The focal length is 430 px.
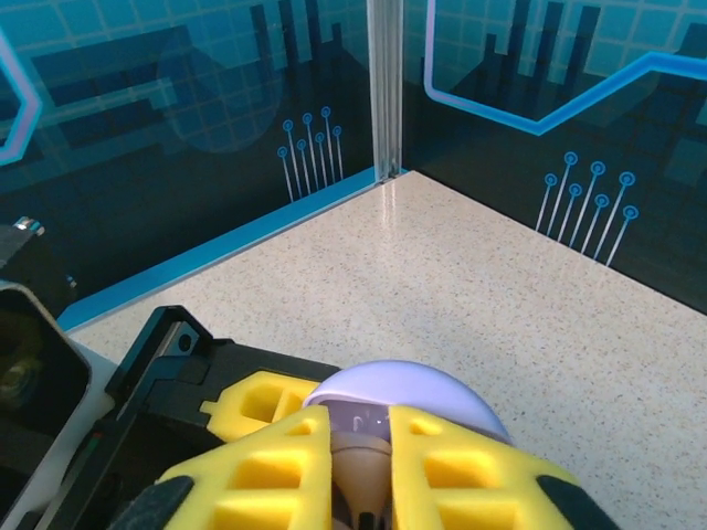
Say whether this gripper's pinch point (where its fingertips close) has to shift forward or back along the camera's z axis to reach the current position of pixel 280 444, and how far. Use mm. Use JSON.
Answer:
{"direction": "back", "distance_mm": 20}

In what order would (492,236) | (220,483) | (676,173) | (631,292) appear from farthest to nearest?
(492,236) → (631,292) → (676,173) → (220,483)

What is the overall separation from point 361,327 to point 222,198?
0.32 metres

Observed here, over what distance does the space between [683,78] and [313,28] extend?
0.47m

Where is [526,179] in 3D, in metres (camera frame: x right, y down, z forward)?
(0.251, -0.132, 0.630)

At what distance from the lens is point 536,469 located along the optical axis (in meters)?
0.06

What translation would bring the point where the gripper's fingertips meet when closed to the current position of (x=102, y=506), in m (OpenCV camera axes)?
(-0.063, 0.023, 0.012)

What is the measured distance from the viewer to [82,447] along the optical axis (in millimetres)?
112

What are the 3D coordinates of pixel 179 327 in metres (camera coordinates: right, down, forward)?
(-0.059, 0.019, 0.145)

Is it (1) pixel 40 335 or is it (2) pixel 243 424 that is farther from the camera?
(2) pixel 243 424

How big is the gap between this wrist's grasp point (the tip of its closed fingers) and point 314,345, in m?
0.43

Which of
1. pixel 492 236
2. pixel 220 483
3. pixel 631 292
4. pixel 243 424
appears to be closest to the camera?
pixel 220 483

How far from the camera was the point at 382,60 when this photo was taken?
0.72 meters

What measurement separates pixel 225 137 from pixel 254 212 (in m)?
0.14

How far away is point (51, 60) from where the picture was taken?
46.8cm

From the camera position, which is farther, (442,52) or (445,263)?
(442,52)

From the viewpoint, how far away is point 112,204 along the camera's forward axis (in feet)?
1.91

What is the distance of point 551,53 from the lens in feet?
1.72

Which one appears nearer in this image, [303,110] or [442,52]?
[442,52]

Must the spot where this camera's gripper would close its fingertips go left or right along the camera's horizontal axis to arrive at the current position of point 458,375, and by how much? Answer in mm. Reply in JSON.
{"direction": "right", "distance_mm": 111}

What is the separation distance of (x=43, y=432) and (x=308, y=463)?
2.49 inches

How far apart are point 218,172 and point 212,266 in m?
0.14

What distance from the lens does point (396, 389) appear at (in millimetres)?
93

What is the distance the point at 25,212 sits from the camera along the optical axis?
0.52 metres

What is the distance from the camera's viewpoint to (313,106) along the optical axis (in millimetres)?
701

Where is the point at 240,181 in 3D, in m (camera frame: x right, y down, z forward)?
(-0.182, -0.140, 0.687)

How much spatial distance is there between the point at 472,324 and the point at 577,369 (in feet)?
0.40
